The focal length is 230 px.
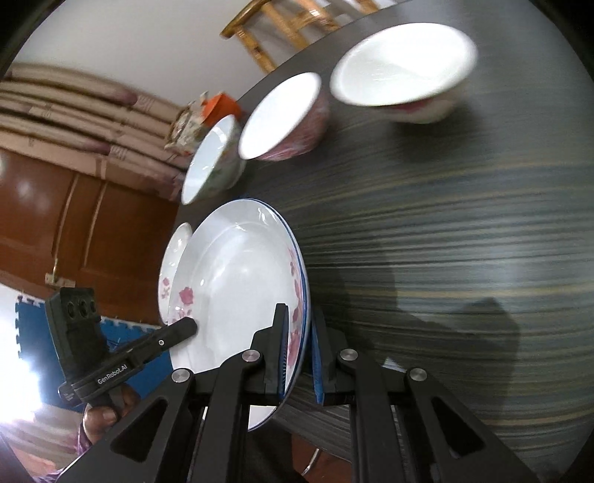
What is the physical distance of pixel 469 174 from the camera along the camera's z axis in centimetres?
10.7

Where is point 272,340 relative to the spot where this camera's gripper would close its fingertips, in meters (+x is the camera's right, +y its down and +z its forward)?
(-0.011, 0.001, -0.039)

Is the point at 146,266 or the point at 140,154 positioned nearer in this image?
the point at 140,154

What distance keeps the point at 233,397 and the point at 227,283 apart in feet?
0.489

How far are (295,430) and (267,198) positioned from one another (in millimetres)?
240

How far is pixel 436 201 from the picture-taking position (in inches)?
4.78

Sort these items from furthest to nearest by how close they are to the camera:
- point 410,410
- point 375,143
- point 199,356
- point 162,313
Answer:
point 162,313
point 199,356
point 375,143
point 410,410

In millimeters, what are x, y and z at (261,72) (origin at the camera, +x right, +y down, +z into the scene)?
(-113, -597, 583)

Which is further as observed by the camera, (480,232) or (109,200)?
(109,200)

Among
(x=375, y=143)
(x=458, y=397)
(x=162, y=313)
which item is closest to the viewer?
(x=458, y=397)

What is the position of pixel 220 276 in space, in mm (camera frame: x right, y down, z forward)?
(-71, 24, 205)

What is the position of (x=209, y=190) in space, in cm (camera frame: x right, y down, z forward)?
(-11.4, -8.1, 27.9)

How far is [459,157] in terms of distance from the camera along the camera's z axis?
113 mm

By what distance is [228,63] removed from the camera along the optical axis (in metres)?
0.539

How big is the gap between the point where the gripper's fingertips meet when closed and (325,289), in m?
0.045

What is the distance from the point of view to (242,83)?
0.644 m

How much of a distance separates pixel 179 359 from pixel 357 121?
28.7 centimetres

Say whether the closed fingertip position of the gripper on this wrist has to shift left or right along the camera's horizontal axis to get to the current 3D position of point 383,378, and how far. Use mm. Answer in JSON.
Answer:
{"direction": "right", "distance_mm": 28}

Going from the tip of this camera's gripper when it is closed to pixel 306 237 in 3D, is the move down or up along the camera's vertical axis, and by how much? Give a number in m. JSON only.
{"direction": "up", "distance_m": 0.048}

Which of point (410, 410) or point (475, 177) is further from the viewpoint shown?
point (475, 177)

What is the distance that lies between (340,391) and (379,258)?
0.324 feet

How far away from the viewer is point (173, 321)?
208 mm

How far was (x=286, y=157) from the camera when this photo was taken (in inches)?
8.27

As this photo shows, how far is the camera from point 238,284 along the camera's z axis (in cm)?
18.9

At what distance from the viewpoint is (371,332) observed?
0.436 feet

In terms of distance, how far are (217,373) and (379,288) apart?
109 mm

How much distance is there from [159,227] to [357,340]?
3.587ft
